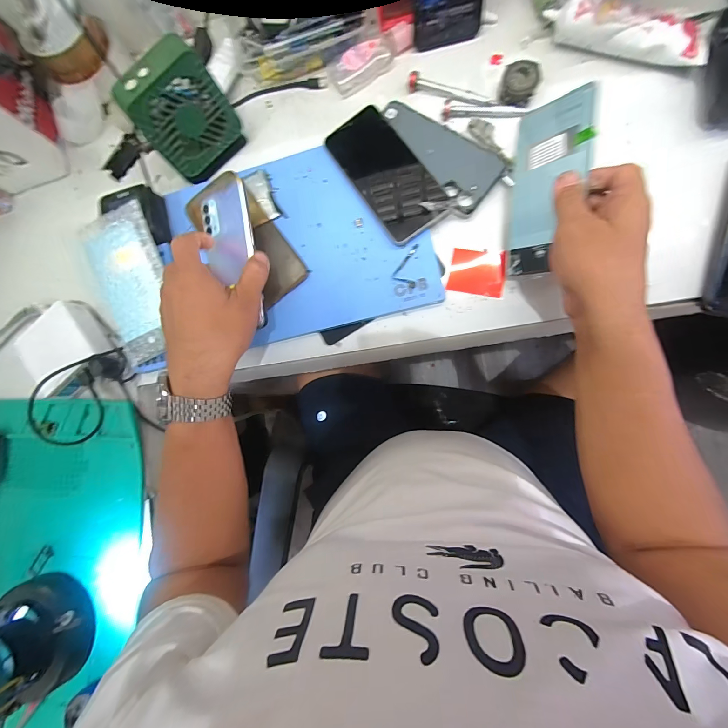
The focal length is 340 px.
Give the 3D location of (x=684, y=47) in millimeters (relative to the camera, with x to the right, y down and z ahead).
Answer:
(323, -318, 338)

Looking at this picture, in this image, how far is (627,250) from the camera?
0.247 meters

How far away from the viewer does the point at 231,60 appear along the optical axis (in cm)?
41.1

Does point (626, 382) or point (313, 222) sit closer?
point (626, 382)

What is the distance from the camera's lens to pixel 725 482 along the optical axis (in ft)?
3.029

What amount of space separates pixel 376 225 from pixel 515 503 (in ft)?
1.035

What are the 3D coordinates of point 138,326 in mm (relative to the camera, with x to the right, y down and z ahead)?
(-259, -43, 385)

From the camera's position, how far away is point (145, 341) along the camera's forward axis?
0.393 m

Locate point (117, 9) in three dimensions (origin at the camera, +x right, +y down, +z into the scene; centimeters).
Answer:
(-31.0, -44.7, 42.4)

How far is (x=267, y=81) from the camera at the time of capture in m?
0.438

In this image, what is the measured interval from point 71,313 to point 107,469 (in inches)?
7.65

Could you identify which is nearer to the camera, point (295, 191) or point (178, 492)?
point (178, 492)

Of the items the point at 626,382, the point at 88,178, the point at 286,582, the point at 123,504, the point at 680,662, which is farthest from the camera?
the point at 88,178

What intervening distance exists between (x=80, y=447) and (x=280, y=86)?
0.528 meters

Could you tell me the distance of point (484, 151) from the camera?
0.371 m

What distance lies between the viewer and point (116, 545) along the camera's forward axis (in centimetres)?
41.0

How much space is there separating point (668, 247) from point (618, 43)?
218 mm

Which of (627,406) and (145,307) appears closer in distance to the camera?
(627,406)

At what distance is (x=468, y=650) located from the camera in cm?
16.8

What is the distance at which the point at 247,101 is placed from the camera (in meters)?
0.443

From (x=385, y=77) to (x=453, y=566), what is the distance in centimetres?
52.5

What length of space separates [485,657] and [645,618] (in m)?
0.103

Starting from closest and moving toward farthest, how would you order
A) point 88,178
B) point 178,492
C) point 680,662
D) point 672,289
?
point 680,662
point 178,492
point 672,289
point 88,178
